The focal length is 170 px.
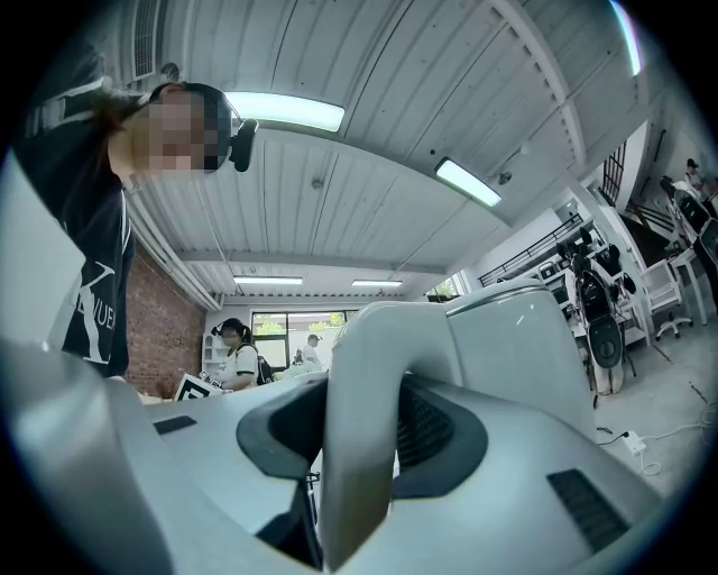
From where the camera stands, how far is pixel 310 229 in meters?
2.44

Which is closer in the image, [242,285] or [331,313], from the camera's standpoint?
[242,285]

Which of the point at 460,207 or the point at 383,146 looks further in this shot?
the point at 460,207

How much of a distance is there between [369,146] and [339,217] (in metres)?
1.04

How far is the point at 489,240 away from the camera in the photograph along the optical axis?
314.2 centimetres

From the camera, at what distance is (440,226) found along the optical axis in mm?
2759

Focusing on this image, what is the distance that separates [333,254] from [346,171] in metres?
1.62

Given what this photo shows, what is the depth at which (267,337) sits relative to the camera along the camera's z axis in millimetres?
4149

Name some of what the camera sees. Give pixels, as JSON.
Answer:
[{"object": "handle", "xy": [365, 370]}]

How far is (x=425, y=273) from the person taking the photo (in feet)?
13.02

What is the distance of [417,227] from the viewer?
8.984 ft

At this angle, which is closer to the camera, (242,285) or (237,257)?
(237,257)

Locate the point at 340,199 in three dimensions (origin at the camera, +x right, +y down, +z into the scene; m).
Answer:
(-0.266, -1.139, 2.036)

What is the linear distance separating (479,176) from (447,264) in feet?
8.35

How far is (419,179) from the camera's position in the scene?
1.67 m

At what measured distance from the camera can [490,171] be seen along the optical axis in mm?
1742

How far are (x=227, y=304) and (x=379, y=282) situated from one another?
13.107 feet

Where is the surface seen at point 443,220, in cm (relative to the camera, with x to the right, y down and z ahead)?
(141.6, -114.9, 263.5)
